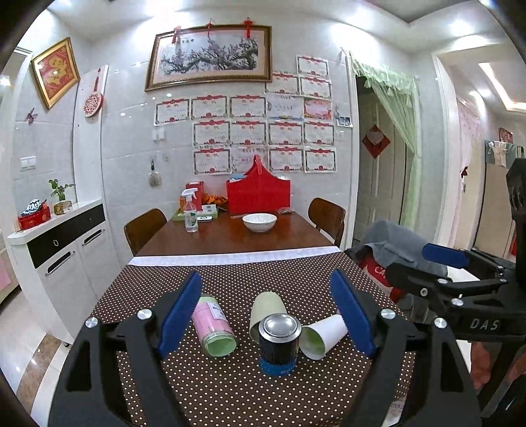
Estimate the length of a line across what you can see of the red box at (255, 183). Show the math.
True size: about 40.1 cm
Edge pixels: (226, 186), (289, 180)
Apparent size = sqrt((289 - 226)^2 + (186 - 180)^2) = 63 px
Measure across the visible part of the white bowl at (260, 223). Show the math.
True size: about 14.5 cm
Edge pixels: (244, 222), (275, 222)
Apparent size = 275 - 244 = 31 px
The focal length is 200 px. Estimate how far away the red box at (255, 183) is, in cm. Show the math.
Depth = focal length * true size / apparent size = 200 * 40.1 / 63 = 127.3 cm
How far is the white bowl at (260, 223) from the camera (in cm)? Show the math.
Depth = focal length * true size / apparent size = 200 * 14.5 / 31 = 93.5 cm
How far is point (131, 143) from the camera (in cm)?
120.5
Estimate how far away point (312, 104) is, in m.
1.331
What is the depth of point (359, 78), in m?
1.331
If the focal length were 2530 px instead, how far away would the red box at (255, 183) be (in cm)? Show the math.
Depth = focal length * true size / apparent size = 2530 * 40.1 / 63 = 1610.4 cm
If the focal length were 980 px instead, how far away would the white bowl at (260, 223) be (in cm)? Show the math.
Depth = focal length * true size / apparent size = 980 * 14.5 / 31 = 458.4 cm
